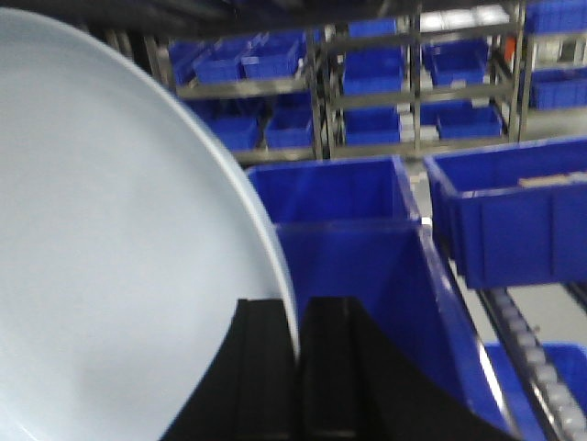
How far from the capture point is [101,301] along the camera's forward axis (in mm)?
163

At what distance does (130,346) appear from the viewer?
0.161 meters

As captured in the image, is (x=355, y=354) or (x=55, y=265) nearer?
(x=355, y=354)

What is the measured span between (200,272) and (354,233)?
55.4 centimetres

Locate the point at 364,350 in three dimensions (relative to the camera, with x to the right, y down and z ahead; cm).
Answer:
(1.5, 3.0, 9.4)

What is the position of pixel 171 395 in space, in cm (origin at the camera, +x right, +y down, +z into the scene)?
(-4.2, 6.6, 15.8)

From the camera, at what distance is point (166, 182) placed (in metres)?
0.147

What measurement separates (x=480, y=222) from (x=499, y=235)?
3.8cm

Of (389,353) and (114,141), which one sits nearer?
(389,353)

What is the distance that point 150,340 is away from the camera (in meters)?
0.159

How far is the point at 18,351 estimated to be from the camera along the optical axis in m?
0.173

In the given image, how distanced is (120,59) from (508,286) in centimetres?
74.5

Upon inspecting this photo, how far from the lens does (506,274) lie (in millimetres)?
722

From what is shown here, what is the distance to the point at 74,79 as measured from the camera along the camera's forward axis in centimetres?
14.5

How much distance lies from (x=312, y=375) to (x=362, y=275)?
2.150 feet

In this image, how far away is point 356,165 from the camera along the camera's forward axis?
1.092 m

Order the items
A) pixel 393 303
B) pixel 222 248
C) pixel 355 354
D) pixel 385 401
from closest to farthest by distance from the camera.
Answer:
1. pixel 385 401
2. pixel 355 354
3. pixel 222 248
4. pixel 393 303

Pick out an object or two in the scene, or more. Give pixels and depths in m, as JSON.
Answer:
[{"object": "large white plate", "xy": [110, 248], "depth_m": 0.159}]
